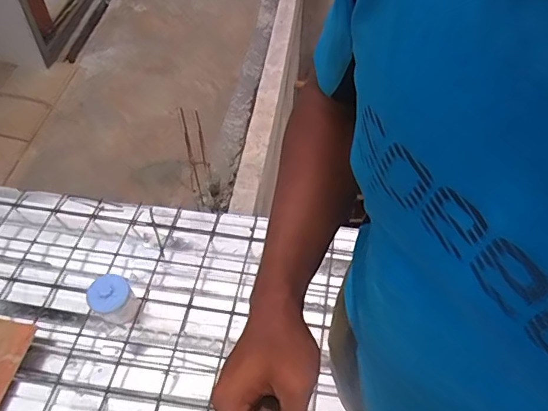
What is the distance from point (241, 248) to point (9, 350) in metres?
0.810

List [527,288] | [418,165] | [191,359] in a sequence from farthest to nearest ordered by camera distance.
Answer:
[191,359], [418,165], [527,288]

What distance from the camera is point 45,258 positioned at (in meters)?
1.807

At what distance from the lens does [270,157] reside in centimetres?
225.1

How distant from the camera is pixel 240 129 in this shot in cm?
273.2

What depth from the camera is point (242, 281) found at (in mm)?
1701

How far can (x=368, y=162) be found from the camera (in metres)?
0.309

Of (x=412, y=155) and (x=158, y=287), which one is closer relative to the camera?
(x=412, y=155)

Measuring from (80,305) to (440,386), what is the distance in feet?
4.939

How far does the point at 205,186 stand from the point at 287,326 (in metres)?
1.827

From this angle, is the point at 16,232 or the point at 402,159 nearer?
the point at 402,159

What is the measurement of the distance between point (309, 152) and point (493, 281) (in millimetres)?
249

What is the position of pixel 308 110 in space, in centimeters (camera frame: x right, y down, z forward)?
(3.5, -9.7, 47.3)

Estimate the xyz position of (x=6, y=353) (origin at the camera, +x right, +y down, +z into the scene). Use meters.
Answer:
(-0.826, 0.458, 1.493)

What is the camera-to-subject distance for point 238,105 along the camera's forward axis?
112.50 inches

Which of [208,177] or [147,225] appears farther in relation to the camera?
[208,177]

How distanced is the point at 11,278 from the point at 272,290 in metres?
1.617

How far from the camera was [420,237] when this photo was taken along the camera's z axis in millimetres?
288

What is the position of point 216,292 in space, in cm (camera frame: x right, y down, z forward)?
(-20.4, 30.8, 167.7)

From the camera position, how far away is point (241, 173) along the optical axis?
214.5 centimetres

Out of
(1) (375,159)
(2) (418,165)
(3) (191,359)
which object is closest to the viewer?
(2) (418,165)

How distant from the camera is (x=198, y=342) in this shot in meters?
1.562

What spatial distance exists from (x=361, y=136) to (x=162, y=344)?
1418mm
